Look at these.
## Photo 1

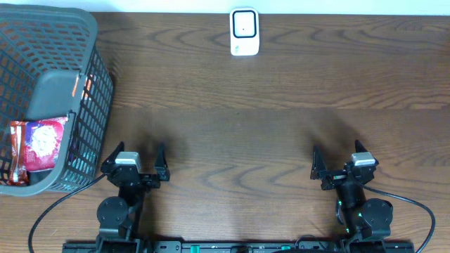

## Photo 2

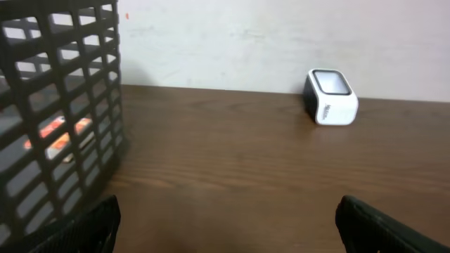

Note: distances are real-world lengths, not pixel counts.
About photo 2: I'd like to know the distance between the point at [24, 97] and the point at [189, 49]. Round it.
Roughly 44 cm
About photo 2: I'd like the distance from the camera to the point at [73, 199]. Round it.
Roughly 24 cm
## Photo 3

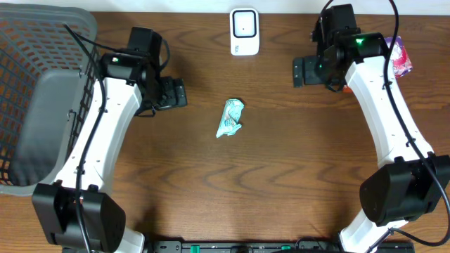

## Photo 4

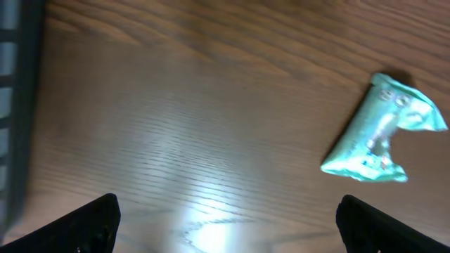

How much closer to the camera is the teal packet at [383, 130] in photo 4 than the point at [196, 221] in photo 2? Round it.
4 cm
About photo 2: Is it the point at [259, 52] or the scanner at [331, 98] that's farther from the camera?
The point at [259, 52]
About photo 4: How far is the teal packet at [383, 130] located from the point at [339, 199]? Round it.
Roughly 11 cm
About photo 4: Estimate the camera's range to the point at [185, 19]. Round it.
Roughly 23 cm
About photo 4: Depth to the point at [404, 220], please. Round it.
Roughly 31 cm
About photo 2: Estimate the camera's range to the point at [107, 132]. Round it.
Roughly 30 cm
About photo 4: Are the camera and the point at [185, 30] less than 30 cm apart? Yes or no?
Yes
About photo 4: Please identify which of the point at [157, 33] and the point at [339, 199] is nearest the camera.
The point at [157, 33]
